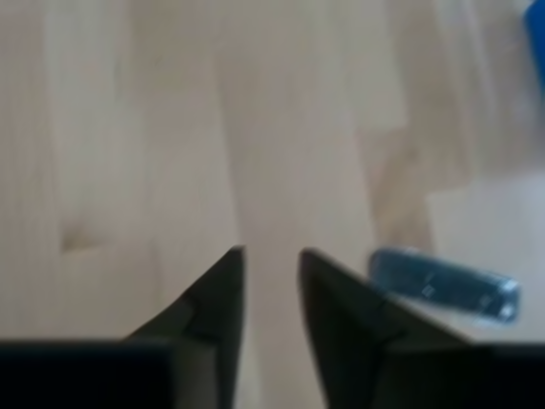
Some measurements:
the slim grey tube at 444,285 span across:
0.030m
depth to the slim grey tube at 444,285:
0.249m
